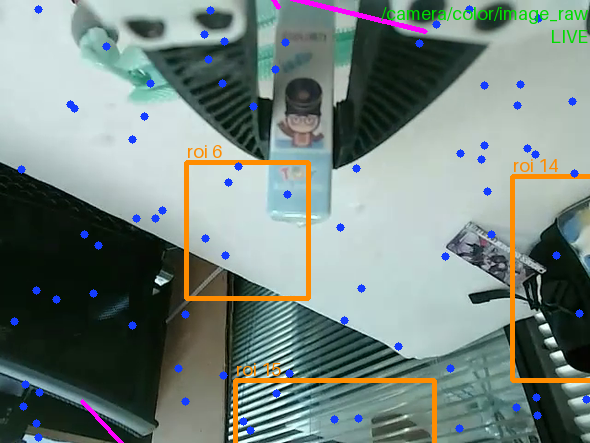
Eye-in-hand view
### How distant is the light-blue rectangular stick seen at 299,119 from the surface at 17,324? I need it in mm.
461 mm

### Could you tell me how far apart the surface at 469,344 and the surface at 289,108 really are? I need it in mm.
730 mm

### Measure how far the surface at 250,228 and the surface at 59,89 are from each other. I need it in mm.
246 mm

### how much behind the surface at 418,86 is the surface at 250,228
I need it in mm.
415 mm

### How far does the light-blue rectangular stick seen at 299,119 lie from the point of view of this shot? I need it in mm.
127 mm

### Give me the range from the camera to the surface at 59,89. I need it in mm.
380 mm

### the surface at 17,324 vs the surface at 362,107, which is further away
the surface at 17,324

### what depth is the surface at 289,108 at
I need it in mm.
127 mm

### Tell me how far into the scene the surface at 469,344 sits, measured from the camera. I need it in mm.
732 mm

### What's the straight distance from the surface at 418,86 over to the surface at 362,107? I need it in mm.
15 mm

